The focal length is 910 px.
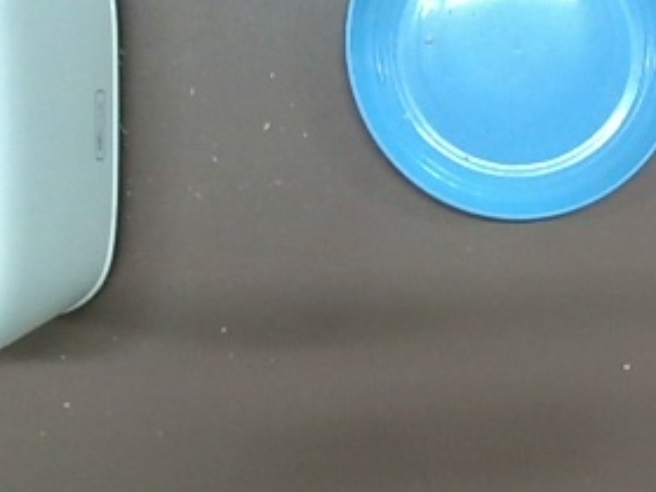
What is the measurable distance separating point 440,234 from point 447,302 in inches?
1.71

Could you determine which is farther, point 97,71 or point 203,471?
point 203,471

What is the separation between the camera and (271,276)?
575 millimetres

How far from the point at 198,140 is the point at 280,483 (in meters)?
0.223

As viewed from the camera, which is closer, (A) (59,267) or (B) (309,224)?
(A) (59,267)

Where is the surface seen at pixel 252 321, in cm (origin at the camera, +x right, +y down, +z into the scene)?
(-4.5, 4.7, 58.1)

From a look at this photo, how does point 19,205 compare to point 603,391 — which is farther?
point 603,391

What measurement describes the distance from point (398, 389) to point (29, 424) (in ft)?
0.756

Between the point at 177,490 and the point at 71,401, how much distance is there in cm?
8.6

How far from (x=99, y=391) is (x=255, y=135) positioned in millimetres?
188

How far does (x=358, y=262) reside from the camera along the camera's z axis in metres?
0.569

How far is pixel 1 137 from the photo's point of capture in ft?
1.371

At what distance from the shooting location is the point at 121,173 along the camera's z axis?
572mm

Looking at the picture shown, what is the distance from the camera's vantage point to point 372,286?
1.873ft

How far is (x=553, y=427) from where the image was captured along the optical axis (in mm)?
576

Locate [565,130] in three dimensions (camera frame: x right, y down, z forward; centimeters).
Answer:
(14.2, -7.0, 53.6)

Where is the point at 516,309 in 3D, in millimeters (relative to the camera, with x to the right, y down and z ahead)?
(119, 40, 565)

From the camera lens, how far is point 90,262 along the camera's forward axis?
0.534 meters

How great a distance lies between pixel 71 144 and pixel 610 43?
0.990ft

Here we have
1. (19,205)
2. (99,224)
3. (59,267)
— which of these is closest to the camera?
(19,205)

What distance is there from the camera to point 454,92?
0.540 m

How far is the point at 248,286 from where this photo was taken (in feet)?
1.895

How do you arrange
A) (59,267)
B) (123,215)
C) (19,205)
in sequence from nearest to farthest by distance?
1. (19,205)
2. (59,267)
3. (123,215)
